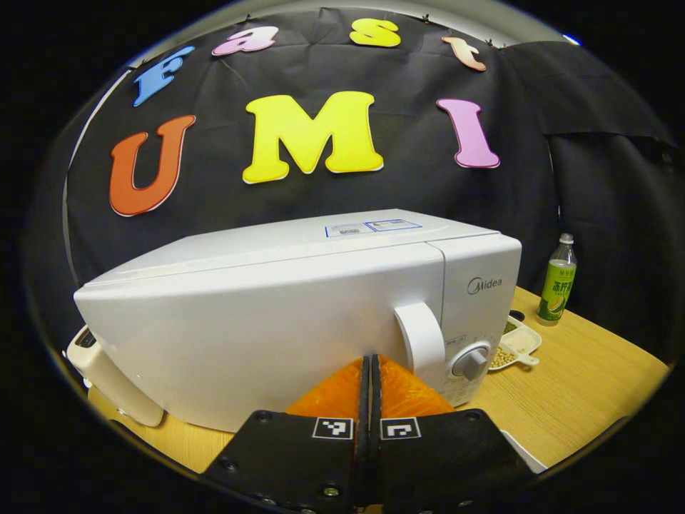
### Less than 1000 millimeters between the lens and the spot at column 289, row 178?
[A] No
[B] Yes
[B]

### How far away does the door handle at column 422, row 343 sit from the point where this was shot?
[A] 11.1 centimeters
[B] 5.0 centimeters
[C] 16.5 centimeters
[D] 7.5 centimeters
[A]

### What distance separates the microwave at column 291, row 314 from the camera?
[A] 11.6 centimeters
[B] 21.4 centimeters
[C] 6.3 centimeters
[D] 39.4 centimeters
[A]

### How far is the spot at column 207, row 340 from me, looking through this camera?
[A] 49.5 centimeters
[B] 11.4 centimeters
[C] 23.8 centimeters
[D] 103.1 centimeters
[B]

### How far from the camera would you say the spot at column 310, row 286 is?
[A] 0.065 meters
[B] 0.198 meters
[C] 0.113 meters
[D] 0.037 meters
[C]

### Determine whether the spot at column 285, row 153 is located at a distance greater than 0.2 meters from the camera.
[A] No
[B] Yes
[B]

